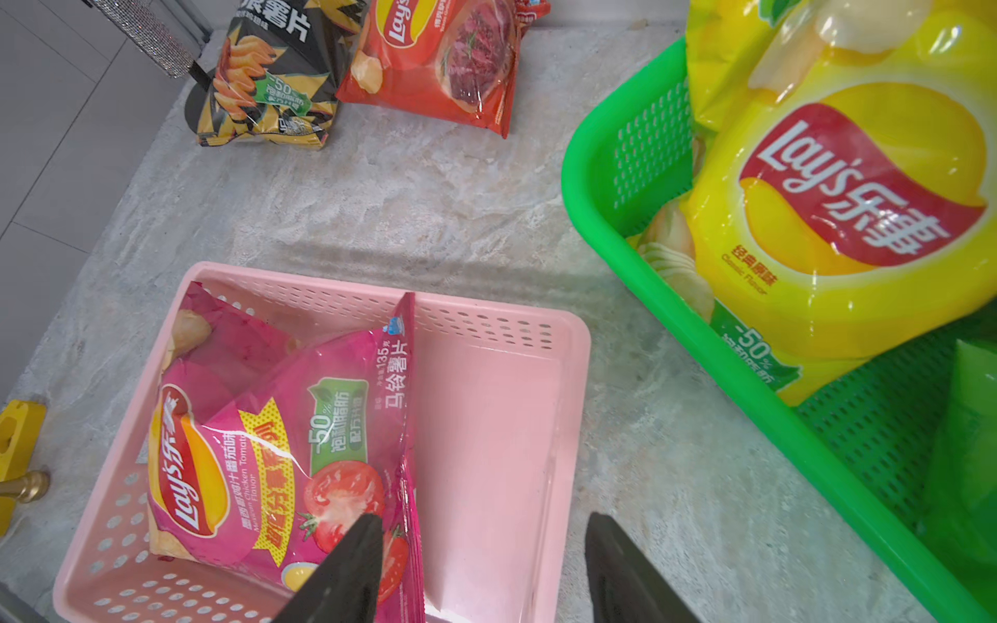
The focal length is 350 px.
Which is closer to the gripper's fingertips, the yellow bag at pixel (839, 219) or the orange-red bag at pixel (438, 50)? Format: JSON -> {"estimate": "yellow bag"}
Tell me which way, left or right, the TCP should go for the pink basket at pixel (503, 357). Format: JSON -> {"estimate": "right"}
Would the magenta bag at pixel (275, 470) remain out ahead of the end effector after it moves 5 centimeters forward? Format: JSON -> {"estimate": true}
Looking at this frame, how far are the fingertips from the green basket at pixel (857, 437) (cm)? Format: JSON -> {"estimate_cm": 29.1}
Checking alignment with the magenta bag at pixel (275, 470): does the arm go left or right? Format: JSON -> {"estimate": "left"}
How far forward along the approach axis does the pink basket at pixel (503, 357) sit relative to the gripper's fingertips (cm)? Format: JSON -> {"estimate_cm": 19.9}
